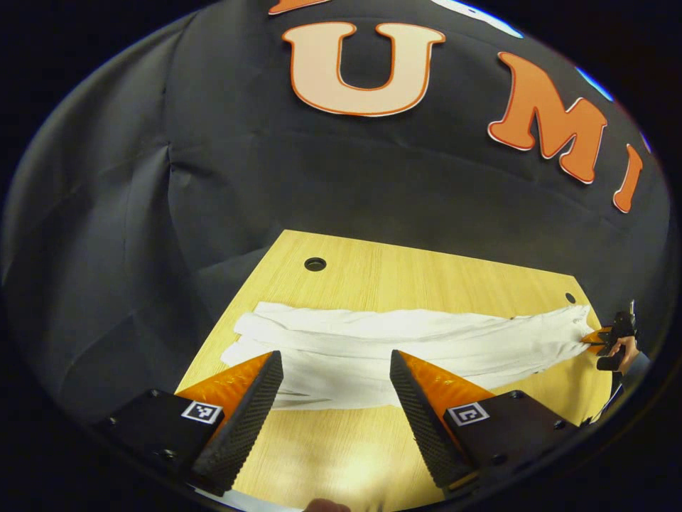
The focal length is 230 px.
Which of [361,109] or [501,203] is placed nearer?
[361,109]

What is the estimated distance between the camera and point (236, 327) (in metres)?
0.381

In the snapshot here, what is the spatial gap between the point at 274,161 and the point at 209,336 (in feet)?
1.549

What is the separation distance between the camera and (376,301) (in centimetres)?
48.7

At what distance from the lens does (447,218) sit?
0.541 metres

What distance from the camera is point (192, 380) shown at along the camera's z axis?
0.279 meters

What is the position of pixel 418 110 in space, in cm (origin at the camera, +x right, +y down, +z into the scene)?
(15.4, -32.4, 34.1)

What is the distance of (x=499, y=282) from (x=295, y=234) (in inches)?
25.82

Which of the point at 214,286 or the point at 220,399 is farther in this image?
the point at 214,286

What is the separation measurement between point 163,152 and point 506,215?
0.907 meters

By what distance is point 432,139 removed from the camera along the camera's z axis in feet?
1.265

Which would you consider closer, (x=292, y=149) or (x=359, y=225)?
(x=292, y=149)

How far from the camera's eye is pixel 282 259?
1.948 feet

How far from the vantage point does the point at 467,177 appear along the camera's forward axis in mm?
433

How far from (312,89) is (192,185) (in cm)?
40.2

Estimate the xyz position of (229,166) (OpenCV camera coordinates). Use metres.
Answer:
(-0.282, -0.262, 0.491)

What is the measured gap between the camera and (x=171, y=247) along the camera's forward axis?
0.500 m
